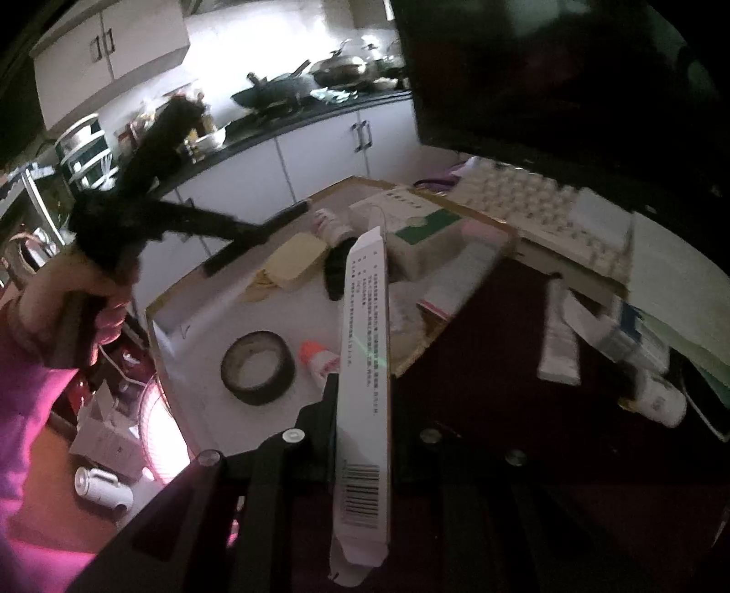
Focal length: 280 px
Pixel (588, 237) appears at a camera distance of 22 cm.
The Euclidean distance from pixel (588, 237) to pixel (492, 337) measures 17 cm.
Looking at pixel (521, 116) and pixel (433, 155), the camera sits closer to pixel (521, 116).
Pixel (303, 247) lies at roughly 27 cm from the camera.
Judging by eye, pixel (574, 254) is 22 cm from the camera.
